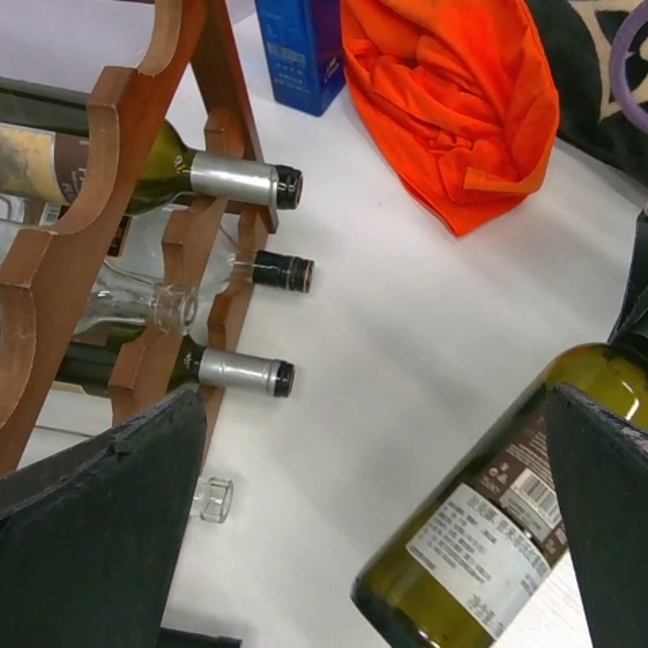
To land on the wine rack seen at x=54, y=257, should the dark wine bottle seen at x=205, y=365 move up or down on screen?
up
left or right: which way must the dark wine bottle be moved to line up with the gripper?
right
The dark wine bottle is the goal; which way does the wine rack seen at x=54, y=257 move relative to the camera: farther or closer?
farther
would sliding the wine rack seen at x=54, y=257 to the right take it further from the gripper?
no
